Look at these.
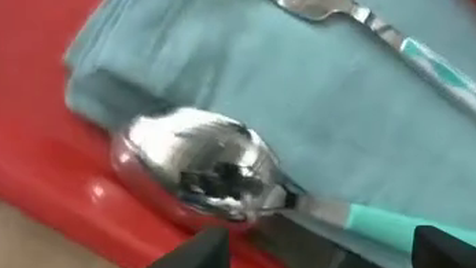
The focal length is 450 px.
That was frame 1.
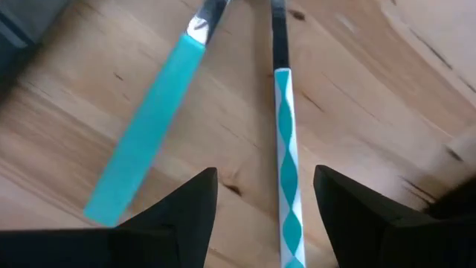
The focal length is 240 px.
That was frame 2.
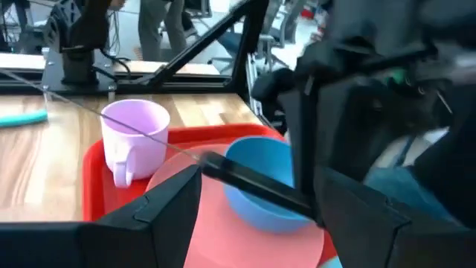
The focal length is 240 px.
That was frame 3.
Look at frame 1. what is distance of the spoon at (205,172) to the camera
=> Approximately 15.1 cm.
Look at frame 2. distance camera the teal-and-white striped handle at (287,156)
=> Close to 11.7 cm.
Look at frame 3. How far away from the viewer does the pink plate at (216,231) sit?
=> That's 30.9 cm.
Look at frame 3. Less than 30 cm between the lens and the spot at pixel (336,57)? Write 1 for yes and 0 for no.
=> 1
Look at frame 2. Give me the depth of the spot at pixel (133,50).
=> About 10.5 cm.
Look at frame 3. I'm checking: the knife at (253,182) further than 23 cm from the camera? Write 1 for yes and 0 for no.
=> 0
